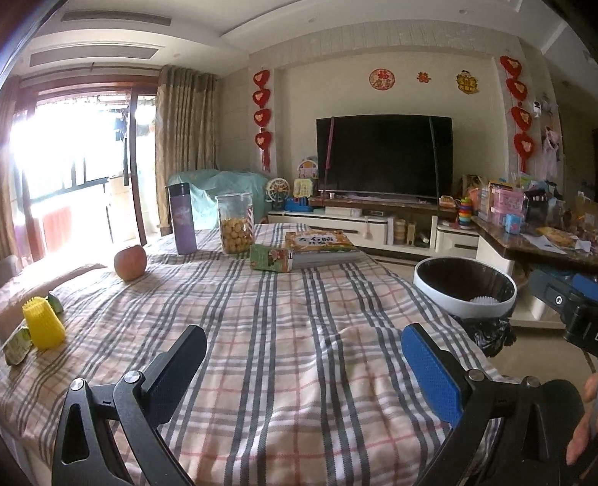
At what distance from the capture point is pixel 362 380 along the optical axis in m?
0.20

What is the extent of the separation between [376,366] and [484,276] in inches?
13.11

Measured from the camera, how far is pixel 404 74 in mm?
1574

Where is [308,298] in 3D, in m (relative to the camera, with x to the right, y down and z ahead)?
(0.015, 0.084, 0.354)

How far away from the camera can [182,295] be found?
37.4cm

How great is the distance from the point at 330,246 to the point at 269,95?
90.74 inches

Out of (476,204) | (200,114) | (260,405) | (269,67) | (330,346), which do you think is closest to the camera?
(260,405)

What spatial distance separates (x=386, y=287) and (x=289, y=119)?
7.716 ft

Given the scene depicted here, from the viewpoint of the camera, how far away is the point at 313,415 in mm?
160

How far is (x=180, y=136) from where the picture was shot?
7.219 feet

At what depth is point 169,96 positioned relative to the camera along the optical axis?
190.4 centimetres

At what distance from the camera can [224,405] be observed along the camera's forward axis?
0.17 m

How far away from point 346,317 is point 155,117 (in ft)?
8.72

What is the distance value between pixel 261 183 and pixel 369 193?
1.02 m

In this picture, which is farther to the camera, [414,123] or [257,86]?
[257,86]

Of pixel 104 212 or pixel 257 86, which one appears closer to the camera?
pixel 257 86

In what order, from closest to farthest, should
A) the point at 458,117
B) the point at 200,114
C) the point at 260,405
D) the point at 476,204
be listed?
the point at 260,405 → the point at 476,204 → the point at 458,117 → the point at 200,114

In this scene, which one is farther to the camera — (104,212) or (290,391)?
(104,212)

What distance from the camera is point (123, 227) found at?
2683 mm

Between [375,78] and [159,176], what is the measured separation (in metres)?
2.31

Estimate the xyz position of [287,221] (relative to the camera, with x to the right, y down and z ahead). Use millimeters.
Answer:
(-106, -200, 2152)

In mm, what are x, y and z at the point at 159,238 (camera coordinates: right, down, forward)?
(-536, -25, 801)

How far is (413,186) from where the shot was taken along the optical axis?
1672mm
